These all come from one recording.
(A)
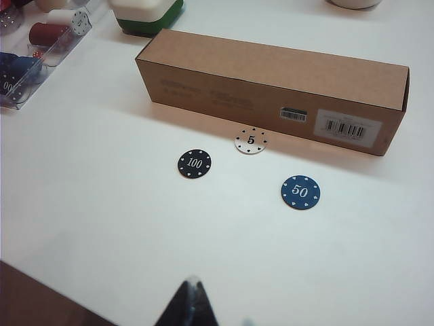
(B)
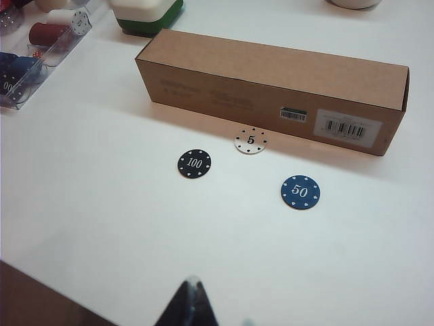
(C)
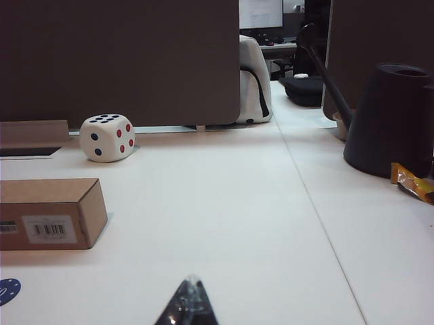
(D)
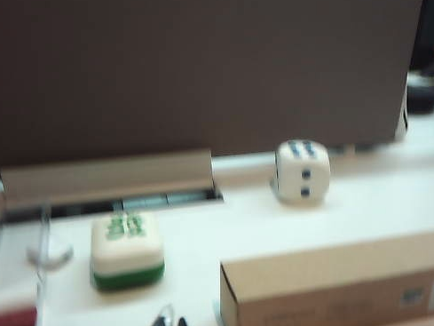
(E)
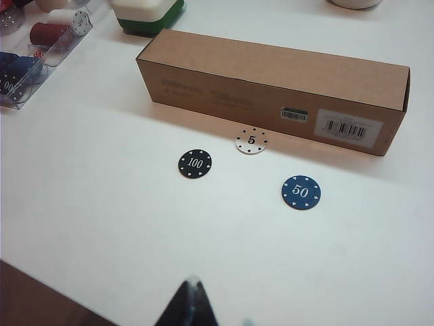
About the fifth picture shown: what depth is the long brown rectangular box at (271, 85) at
31.3 centimeters

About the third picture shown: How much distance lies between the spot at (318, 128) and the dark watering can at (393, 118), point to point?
28.5 centimeters

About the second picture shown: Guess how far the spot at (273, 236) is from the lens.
29.1 centimeters

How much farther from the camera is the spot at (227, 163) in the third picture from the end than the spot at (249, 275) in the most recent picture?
32.6 centimeters

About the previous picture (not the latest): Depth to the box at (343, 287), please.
40.1 centimeters

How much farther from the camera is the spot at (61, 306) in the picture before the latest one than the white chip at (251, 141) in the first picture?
10.6 centimeters

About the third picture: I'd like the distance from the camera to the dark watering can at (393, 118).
49.1 centimeters

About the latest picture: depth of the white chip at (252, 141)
35.6 centimeters

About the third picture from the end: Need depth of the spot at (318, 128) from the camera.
77.4 centimeters

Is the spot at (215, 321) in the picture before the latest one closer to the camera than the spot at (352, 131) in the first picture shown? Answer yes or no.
no

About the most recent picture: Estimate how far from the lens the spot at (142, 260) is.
29.3 centimeters

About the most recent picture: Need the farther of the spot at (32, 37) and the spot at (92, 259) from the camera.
the spot at (32, 37)

